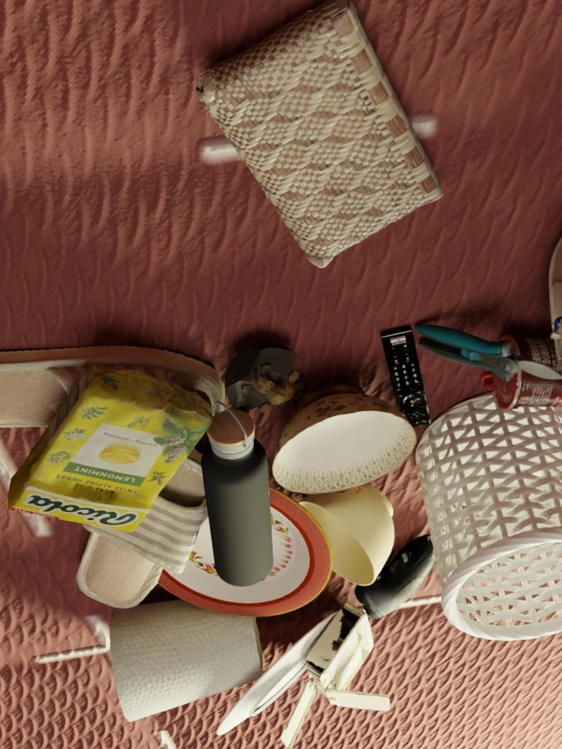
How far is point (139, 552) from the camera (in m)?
0.978
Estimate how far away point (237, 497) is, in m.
0.890
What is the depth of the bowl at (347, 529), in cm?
103.9
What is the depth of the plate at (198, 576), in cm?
104.8
